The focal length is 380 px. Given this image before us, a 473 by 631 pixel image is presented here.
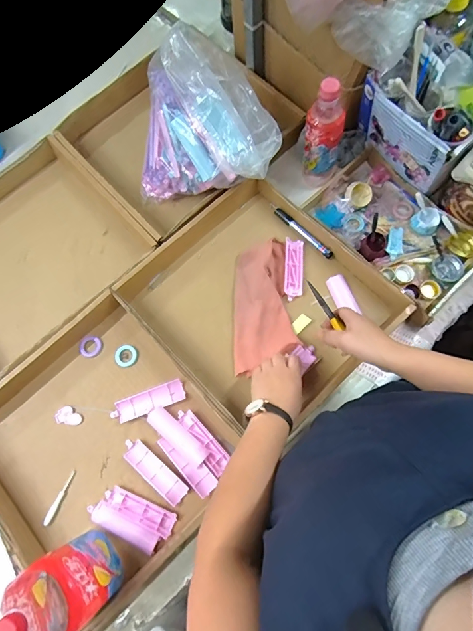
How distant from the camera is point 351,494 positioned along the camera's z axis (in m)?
0.258

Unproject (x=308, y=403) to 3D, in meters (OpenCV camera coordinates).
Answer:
(0.114, 0.139, 0.602)

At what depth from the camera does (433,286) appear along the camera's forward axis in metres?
0.657

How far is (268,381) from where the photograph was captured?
553mm

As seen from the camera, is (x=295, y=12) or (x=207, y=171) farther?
(x=207, y=171)

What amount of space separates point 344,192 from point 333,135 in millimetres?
125

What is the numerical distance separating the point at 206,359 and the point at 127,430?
0.576 ft

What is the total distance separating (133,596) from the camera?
53.4 cm

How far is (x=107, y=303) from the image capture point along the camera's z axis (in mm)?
657

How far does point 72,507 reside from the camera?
59.7cm

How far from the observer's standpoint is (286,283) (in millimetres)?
678

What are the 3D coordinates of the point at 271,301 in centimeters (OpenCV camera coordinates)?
(6.1, -2.5, 66.6)

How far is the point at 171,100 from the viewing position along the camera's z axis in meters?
0.622

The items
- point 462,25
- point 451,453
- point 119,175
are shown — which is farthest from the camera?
point 119,175

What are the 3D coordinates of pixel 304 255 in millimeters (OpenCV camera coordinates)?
(125, -110, 699)

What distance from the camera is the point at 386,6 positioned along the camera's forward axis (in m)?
0.484

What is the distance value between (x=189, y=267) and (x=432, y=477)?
566 mm

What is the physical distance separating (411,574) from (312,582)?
0.057 metres

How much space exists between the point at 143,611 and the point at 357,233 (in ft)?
2.297

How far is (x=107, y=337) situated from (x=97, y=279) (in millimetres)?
111

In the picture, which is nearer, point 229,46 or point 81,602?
point 81,602

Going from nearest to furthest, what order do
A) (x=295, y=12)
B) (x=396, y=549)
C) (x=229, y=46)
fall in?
(x=396, y=549)
(x=295, y=12)
(x=229, y=46)

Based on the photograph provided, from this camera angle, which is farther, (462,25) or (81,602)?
(462,25)
